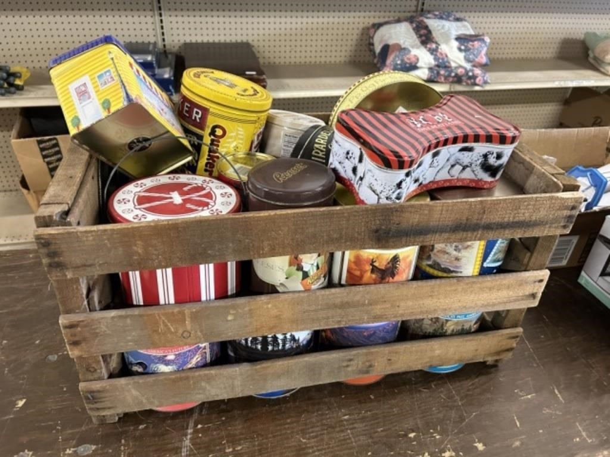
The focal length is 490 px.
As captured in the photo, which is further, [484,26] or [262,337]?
[484,26]

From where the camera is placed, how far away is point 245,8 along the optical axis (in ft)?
6.06

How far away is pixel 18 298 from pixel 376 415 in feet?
3.19

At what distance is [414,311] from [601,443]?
0.47 meters

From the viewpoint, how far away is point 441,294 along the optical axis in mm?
971

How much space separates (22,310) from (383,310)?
3.05ft

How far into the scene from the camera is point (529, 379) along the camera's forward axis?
3.71 feet

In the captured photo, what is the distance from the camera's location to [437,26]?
187cm

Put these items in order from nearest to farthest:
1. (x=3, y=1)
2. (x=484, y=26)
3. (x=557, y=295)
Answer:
(x=557, y=295) < (x=3, y=1) < (x=484, y=26)

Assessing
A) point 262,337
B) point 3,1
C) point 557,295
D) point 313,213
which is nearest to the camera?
point 313,213

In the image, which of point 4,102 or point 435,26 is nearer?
point 4,102

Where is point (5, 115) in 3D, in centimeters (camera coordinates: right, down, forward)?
(-114, -43, 185)

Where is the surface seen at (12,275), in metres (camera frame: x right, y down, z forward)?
(-0.82, 0.13, 1.37)

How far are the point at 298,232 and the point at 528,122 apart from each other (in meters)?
2.10

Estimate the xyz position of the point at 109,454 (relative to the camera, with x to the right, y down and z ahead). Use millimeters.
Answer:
(-372, 431, 925)

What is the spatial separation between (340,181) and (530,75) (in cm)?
148

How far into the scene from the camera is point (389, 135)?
2.79 feet

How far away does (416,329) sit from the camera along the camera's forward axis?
108 centimetres

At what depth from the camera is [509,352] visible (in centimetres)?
113

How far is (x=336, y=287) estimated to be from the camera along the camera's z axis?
0.93 m

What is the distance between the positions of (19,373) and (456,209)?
1.00 metres

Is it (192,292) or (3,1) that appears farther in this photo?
(3,1)

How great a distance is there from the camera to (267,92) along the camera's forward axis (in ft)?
3.40
